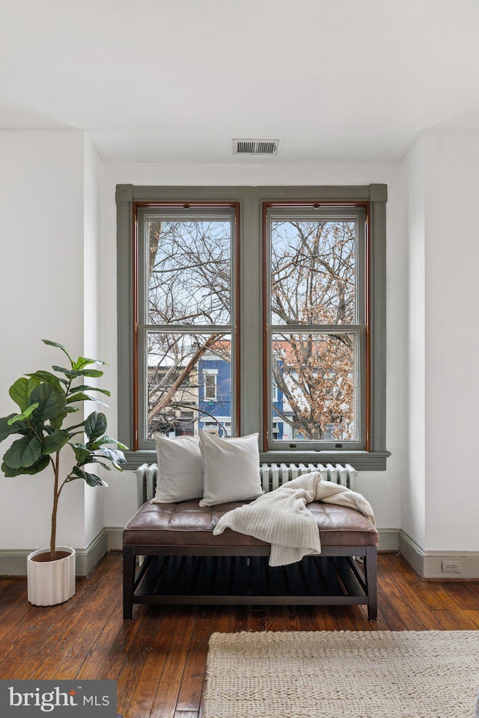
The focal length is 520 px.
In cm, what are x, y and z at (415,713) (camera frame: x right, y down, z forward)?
(68, 137, 202)

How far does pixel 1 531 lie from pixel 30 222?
6.66 feet

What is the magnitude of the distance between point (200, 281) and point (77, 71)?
5.42 ft

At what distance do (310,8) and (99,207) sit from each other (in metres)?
2.08

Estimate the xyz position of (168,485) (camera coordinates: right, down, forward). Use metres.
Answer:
(-0.45, 0.80, 3.29)

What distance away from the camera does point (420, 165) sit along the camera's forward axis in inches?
138

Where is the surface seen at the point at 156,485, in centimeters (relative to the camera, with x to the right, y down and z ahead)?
(-57, 87, 356)

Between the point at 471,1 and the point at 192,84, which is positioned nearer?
the point at 471,1

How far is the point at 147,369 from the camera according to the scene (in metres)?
4.02

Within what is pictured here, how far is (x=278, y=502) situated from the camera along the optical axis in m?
3.05

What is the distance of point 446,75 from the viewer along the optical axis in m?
2.79

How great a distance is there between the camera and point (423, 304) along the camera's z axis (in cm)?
344

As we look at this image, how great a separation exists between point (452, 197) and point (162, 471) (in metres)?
2.60

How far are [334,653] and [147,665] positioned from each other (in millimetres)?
862

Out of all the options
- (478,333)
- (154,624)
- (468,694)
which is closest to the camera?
(468,694)

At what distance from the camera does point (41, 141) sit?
11.2 ft

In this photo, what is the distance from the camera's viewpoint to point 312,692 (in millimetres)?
2145

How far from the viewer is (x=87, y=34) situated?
96.5 inches

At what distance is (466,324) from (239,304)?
62.5 inches

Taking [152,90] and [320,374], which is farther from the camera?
[320,374]

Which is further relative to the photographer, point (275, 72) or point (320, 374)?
point (320, 374)

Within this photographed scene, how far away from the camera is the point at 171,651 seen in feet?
8.11

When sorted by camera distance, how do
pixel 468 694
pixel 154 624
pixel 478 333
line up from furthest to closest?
pixel 478 333 > pixel 154 624 > pixel 468 694
